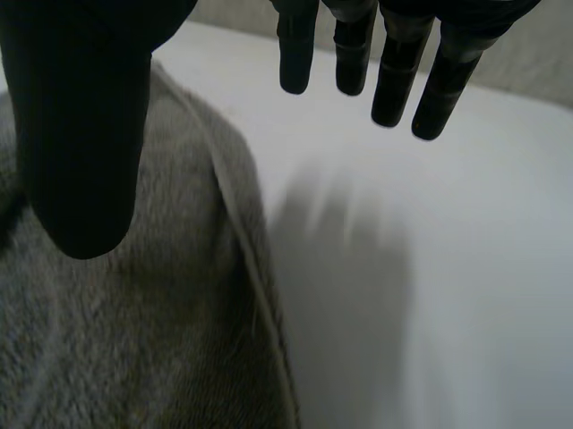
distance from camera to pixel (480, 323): 29.8 cm.
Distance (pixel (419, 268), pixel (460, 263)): 4.5 cm.
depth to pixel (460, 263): 33.6 cm.
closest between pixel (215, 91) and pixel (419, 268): Pixel (419, 268).
